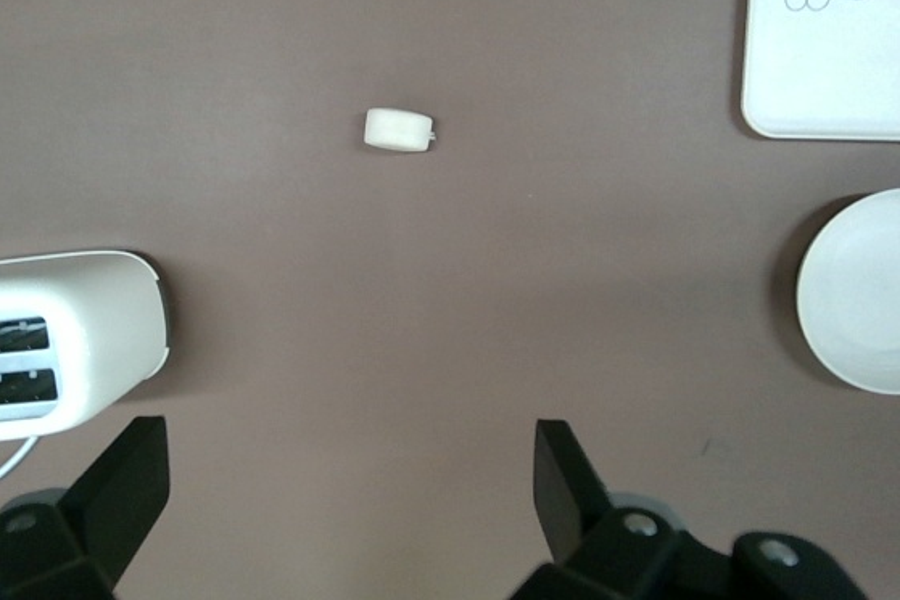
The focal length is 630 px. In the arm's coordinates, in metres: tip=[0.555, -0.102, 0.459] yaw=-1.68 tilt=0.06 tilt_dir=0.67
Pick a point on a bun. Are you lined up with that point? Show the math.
Bun: pixel (400, 127)
Spot straight below the gripper: (400, 262)
Offset right in the image: about 0.003 m
Offset up in the image: about 0.130 m
Image right, in the arm's axes = (cos(yaw), sin(yaw)) = (cos(-1.68), sin(-1.68)) = (-0.109, -0.994)
Image up, in the arm's axes = (-sin(yaw), cos(yaw)) = (0.994, -0.109)
Move = offset right * image right + offset up * image up = 0.003 * (-0.109, -0.994) + 0.130 * (0.994, -0.109) = (0.129, -0.017) m
Target = tip + move = (0.555, -0.102) + (0.129, -0.017) = (0.684, -0.119) m
Distance to move = sqrt(0.129^2 + (-0.017)^2) = 0.130 m
Lined up (within 0.02 m)? 0.130 >= 0.02, so no
